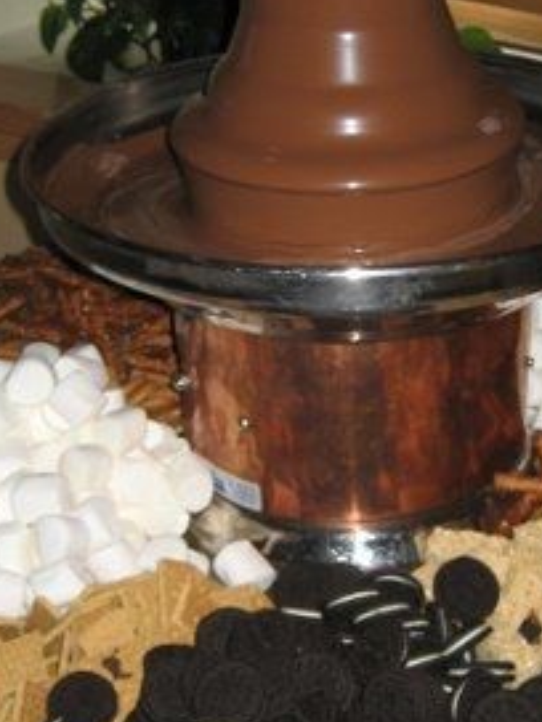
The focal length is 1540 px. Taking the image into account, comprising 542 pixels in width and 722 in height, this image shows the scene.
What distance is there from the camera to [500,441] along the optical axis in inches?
60.1

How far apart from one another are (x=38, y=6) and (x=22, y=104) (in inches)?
20.9

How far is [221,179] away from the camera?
4.49ft

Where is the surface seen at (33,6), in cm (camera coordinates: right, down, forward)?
(-53, -79, 345)

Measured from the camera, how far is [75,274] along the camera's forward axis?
2044 millimetres

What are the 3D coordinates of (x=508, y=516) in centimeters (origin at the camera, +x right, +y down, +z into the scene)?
(24, 15, 153)

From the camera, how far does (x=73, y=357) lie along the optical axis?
65.9 inches

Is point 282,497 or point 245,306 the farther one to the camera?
point 282,497

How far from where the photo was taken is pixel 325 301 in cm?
122

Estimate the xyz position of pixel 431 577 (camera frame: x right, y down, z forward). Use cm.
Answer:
(15, 20, 142)

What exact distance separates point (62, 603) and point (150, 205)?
41cm

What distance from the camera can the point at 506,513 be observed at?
1533mm

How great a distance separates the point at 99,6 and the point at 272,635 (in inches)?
82.6

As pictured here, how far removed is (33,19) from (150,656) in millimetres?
2401

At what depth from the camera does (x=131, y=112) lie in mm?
1746

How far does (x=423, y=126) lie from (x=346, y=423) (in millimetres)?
285

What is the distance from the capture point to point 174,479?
61.0 inches

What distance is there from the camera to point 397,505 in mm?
1482
